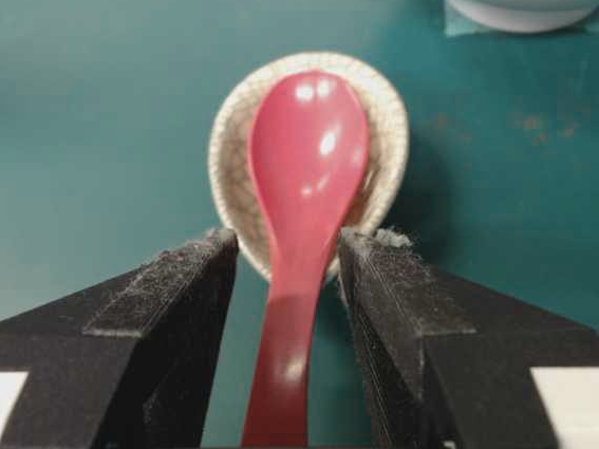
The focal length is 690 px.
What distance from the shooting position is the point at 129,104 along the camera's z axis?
0.895 feet

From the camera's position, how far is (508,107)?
251mm

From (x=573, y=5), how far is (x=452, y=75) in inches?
2.03

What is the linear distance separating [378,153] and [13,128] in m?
0.149

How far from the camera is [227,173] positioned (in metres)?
0.219

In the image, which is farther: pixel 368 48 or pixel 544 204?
pixel 368 48

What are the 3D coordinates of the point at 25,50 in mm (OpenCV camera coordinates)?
(-119, -76, 298)

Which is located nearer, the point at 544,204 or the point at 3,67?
the point at 544,204

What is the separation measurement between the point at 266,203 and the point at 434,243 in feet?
0.183

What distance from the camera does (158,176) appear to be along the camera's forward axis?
249mm

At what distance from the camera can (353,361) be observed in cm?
20.0

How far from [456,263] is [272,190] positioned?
0.062 m

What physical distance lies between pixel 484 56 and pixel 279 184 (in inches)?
4.29

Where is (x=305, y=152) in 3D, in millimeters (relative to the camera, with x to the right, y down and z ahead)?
(2, -23, 219)

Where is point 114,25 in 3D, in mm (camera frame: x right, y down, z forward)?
(-81, -87, 301)

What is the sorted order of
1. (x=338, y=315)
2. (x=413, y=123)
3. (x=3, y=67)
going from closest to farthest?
(x=338, y=315)
(x=413, y=123)
(x=3, y=67)

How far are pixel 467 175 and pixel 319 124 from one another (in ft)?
0.179

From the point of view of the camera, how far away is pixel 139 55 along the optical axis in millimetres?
289

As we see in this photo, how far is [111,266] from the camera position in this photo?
22.9 centimetres

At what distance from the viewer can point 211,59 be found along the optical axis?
0.283 meters

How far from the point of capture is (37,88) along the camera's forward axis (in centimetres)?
28.4

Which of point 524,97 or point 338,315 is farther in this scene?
point 524,97

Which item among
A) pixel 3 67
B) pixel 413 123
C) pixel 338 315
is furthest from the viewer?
pixel 3 67
